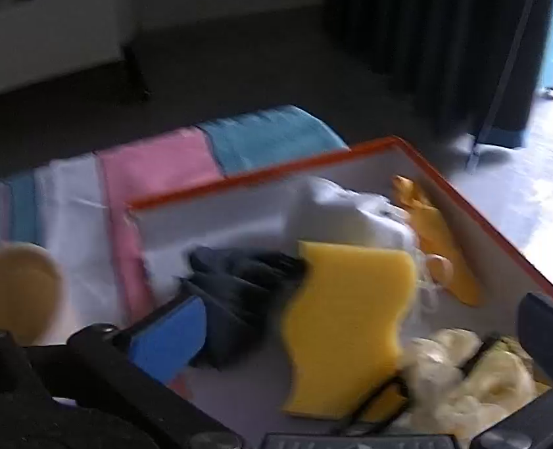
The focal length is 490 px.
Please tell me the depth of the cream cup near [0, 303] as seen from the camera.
approx. 24.0 cm

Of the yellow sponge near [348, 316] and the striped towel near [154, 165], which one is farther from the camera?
the striped towel

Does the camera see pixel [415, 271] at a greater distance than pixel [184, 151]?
no

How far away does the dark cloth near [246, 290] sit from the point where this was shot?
approx. 29.6 cm

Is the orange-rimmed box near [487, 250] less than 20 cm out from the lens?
no

